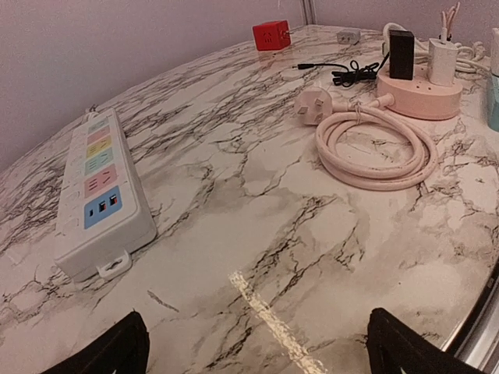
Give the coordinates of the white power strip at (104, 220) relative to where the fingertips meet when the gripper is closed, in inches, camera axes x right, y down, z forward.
[-4.1, -1.3, 2.7]
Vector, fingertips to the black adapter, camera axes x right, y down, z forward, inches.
[5.8, -8.1, 4.4]
